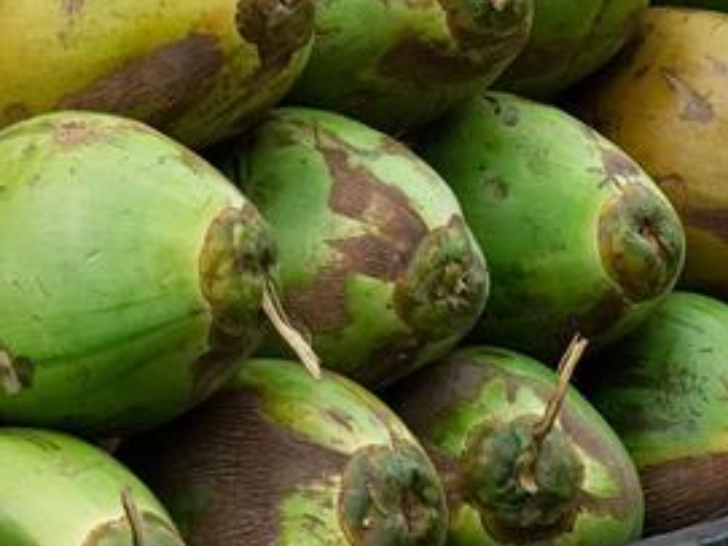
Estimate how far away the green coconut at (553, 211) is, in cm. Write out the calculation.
Endpoints: (475, 98), (554, 364)
Real span ≈ 19.5 cm
Apparent span = √((554 - 475)² + (364 - 98)²) = 277 px
Focal length ≈ 4340 px
Depth = focal length × real span / apparent span = 4340 × 19.5 / 277 = 305.5 cm
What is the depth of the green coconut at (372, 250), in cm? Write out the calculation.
Endpoints: (285, 110), (408, 378)
Real span ≈ 19.7 cm
Apparent span = √((408 - 285)² + (378 - 110)²) = 295 px
Depth = focal length × real span / apparent span = 4340 × 19.7 / 295 = 289.8 cm
